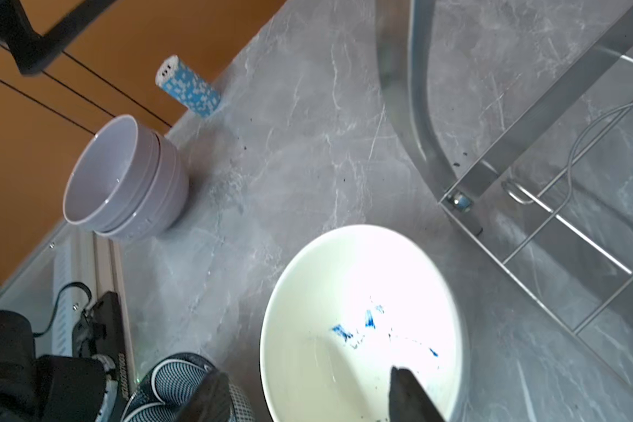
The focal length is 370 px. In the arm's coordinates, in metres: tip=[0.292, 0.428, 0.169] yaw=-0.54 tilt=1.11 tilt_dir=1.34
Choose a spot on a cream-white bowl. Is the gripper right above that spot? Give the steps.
Cream-white bowl: at (363, 313)
Going straight down, the gripper lands at: (454, 411)
Gap right in the image ~ -0.049 m
Gap up in the image ~ 0.055 m
Image right, in the arm's axes = (cos(yaw), sin(yaw)) = (cos(-0.54), sin(-0.54)) = (0.858, -0.514)
Image up, in the arm's axes = (-sin(yaw), cos(yaw)) = (0.514, 0.858)
Move = gap right * image right + gap up * image up = -0.049 * (0.858, -0.514) + 0.055 * (0.514, 0.858) = (-0.014, 0.072) m
Target = tip + move = (0.292, 0.428) + (-0.014, 0.072) = (0.278, 0.500) m
Length of the move = sqrt((-0.014)**2 + 0.072**2) = 0.073 m
Lined up (within 0.02 m)? 0.073 >= 0.02, so no
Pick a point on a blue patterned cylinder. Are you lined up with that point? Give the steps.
Blue patterned cylinder: at (184, 85)
Going straight down, the gripper lands at: (454, 411)
Gap right in the image ~ -0.234 m
Gap up in the image ~ 0.310 m
Image right, in the arm's axes = (cos(yaw), sin(yaw)) = (cos(-0.54), sin(-0.54)) = (0.858, -0.514)
Image up, in the arm's axes = (-sin(yaw), cos(yaw)) = (0.514, 0.858)
Move = gap right * image right + gap up * image up = -0.234 * (0.858, -0.514) + 0.310 * (0.514, 0.858) = (-0.041, 0.386) m
Target = tip + move = (0.292, 0.428) + (-0.041, 0.386) = (0.251, 0.814) m
Length of the move = sqrt((-0.041)**2 + 0.386**2) = 0.388 m
Lined up (within 0.02 m)? 0.388 >= 0.02, so no
